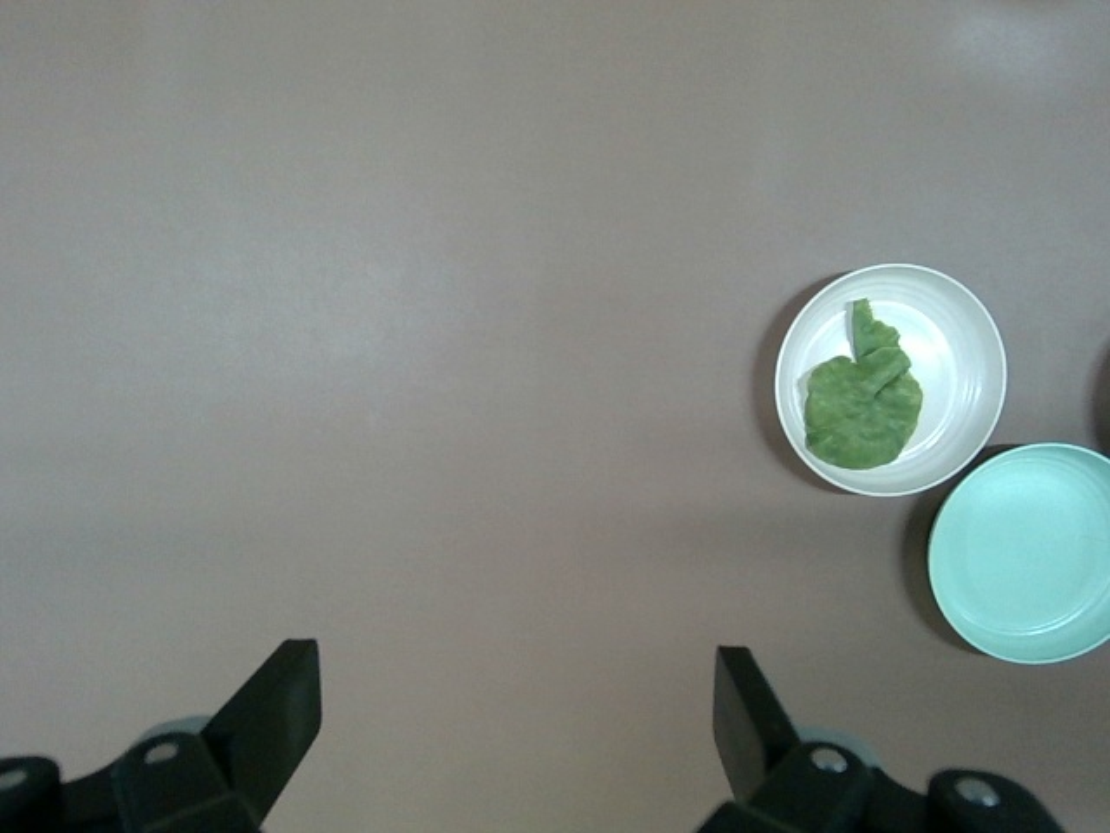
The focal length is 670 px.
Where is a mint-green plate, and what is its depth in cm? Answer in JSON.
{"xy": [1018, 542], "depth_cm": 59.9}
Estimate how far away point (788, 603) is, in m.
0.61
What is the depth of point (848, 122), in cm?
57.2
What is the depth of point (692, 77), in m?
0.57
